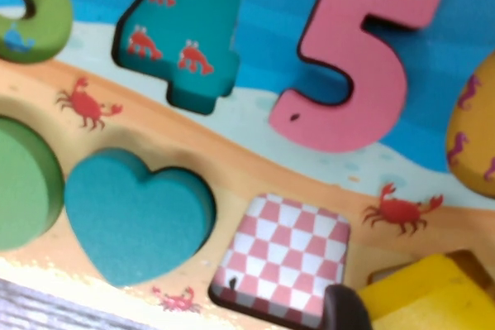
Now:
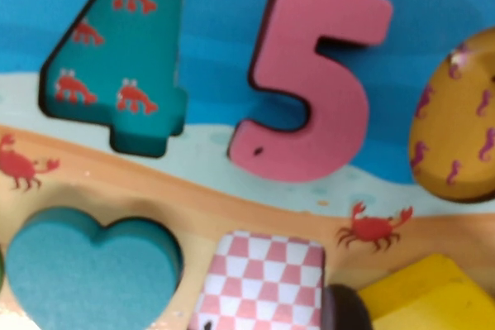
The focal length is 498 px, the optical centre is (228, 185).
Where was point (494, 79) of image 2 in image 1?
out of view
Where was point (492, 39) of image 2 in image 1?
out of view
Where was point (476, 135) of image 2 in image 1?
out of view
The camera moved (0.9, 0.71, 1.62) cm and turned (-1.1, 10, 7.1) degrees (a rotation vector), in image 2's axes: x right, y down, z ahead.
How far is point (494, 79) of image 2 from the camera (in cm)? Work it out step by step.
In image 1: out of view, so can't triangulate
Estimated depth ~ 11.0 cm
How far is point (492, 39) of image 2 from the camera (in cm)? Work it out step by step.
In image 1: out of view, so can't triangulate
Estimated depth ~ 10.7 cm
